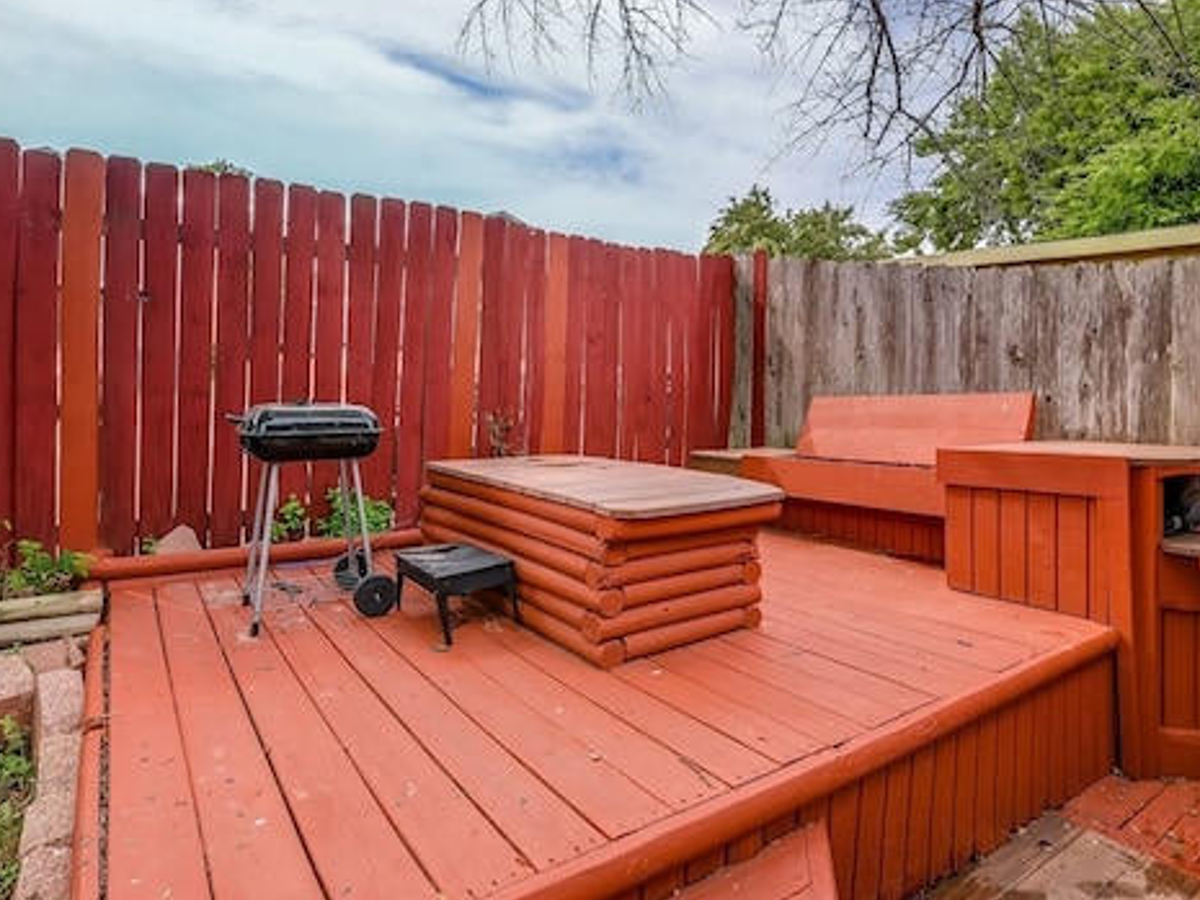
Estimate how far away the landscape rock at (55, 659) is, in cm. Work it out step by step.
Edges: (25, 661), (82, 651)
True span ~ 19.5 cm
Apparent span = sqrt((82 - 25)**2 + (661 - 651)**2) = 58 px
Focal length ~ 710 px
Distance = focal length * true span / apparent span = 710 * 19.5 / 58 = 238.7 cm
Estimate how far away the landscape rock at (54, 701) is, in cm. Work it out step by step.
Edges: (60, 669), (56, 736)
True span ~ 18.6 cm
Apparent span = sqrt((60 - 56)**2 + (736 - 669)**2) = 67 px
Distance = focal length * true span / apparent span = 710 * 18.6 / 67 = 197.1 cm
